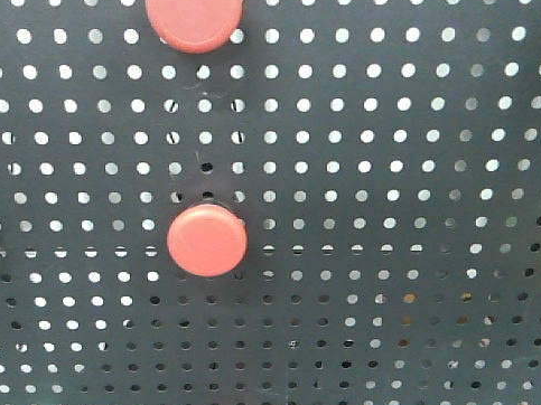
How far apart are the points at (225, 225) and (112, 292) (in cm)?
8.5
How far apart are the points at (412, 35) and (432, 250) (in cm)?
11.3
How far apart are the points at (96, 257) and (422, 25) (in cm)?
19.9
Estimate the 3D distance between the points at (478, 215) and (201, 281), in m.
0.15
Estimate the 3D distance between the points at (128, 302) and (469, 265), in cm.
19.0
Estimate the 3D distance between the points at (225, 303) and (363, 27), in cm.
16.0
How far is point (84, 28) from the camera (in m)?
0.25
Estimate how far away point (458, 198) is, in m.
0.28
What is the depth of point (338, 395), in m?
0.34
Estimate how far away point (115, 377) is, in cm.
33.2
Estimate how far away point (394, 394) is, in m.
0.34
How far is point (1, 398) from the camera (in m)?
0.34
